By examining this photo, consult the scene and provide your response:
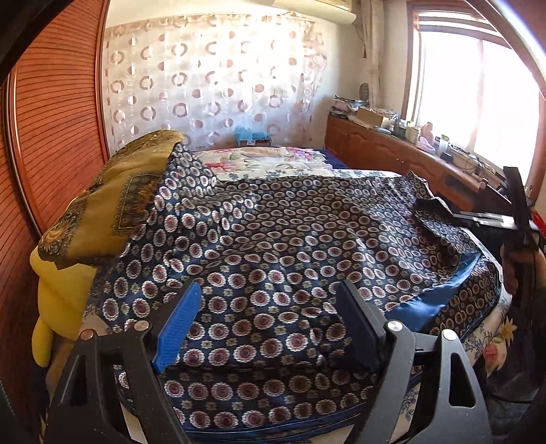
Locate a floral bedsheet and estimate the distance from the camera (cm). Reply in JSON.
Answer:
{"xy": [259, 160], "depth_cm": 124.4}

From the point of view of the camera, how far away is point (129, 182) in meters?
0.213

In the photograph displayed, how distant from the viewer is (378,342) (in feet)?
0.207

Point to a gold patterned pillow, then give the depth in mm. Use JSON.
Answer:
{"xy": [112, 201], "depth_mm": 191}

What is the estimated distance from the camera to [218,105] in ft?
5.590

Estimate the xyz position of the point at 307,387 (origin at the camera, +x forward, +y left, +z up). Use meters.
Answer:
(0.120, -0.029, -0.115)

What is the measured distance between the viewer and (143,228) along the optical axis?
0.157 metres

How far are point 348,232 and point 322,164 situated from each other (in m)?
1.135

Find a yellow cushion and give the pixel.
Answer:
[58,297]

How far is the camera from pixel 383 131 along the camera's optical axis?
4.923 ft

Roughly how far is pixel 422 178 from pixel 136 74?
254.6cm

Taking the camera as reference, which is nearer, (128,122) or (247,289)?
(247,289)

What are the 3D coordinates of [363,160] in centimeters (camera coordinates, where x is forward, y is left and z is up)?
(173.6, -88.6, 64.2)

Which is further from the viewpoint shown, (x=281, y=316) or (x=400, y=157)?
(x=400, y=157)

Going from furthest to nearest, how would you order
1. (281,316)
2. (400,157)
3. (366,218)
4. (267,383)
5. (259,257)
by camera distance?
(400,157) > (366,218) > (259,257) > (281,316) > (267,383)

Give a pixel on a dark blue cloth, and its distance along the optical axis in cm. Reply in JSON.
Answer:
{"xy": [290, 222], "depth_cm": 27.6}

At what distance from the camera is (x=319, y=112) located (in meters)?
1.998

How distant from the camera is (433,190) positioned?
111.6cm

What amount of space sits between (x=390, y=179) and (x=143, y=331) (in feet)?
1.718

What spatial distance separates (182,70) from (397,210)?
2.027 m

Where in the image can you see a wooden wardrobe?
(51, 136)

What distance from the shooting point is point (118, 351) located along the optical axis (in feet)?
0.177
